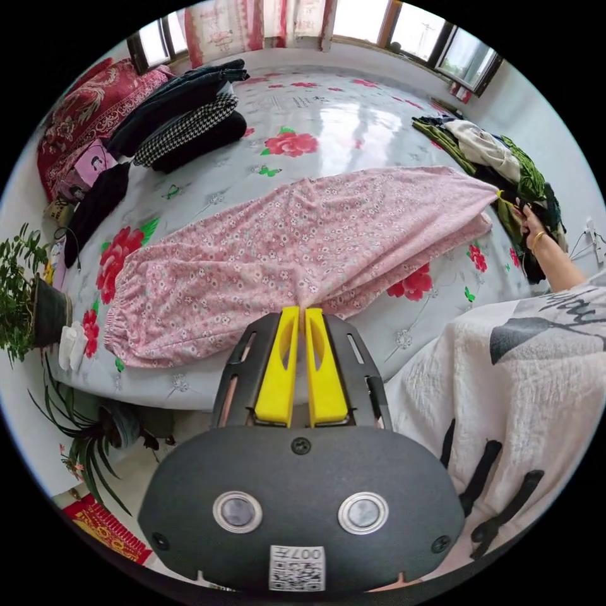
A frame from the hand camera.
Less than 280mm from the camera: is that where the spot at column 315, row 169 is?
No

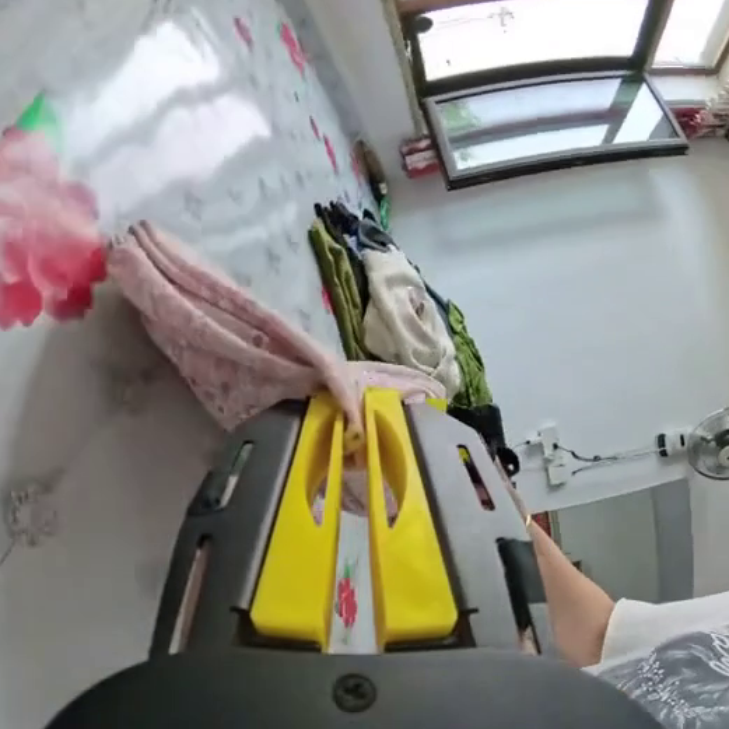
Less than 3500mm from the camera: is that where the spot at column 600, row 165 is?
Yes

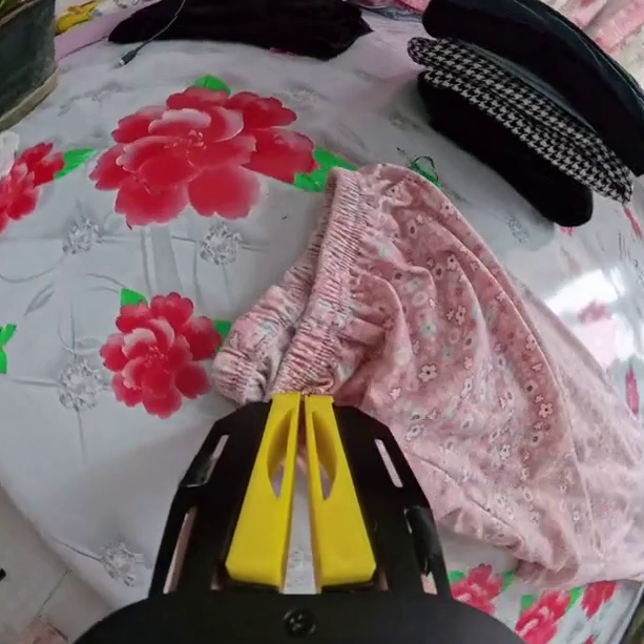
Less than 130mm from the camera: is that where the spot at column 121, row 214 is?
No

